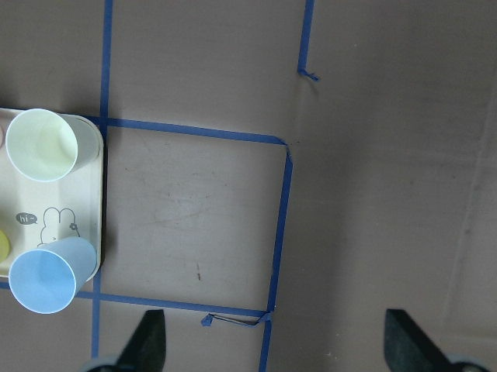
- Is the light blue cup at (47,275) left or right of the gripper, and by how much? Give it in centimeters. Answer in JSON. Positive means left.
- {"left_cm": 27.2}
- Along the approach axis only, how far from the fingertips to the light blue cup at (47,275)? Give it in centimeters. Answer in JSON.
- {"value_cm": 28.6}
